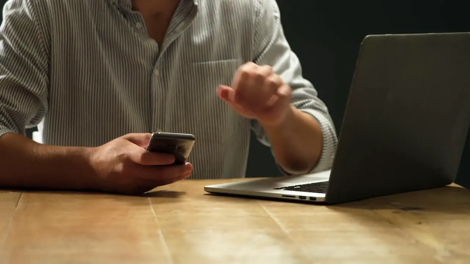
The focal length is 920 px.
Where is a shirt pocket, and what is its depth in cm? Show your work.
Location: (210, 103)
Edge pixels: (210, 61), (214, 140)
Apparent size = sqrt((214 - 210)^2 + (140 - 61)^2) = 79 px
Real size: about 15.3 cm
Depth = focal length * real size / apparent size = 920 * 15.3 / 79 = 178.2 cm
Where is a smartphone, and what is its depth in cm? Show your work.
Location: (172, 145)
Edge pixels: (148, 140), (192, 148)
Apparent size = sqrt((192 - 148)^2 + (148 - 140)^2) = 45 px
Real size: about 6.2 cm
Depth = focal length * real size / apparent size = 920 * 6.2 / 45 = 126.8 cm
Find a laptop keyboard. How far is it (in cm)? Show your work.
Location: (307, 187)
Edge pixels: (274, 189), (327, 186)
Apparent size = sqrt((327 - 274)^2 + (189 - 186)^2) = 53 px
Real size: about 7.8 cm
Depth = focal length * real size / apparent size = 920 * 7.8 / 53 = 135.4 cm
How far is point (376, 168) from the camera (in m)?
1.293
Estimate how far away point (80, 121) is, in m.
1.704
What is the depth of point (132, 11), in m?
1.679
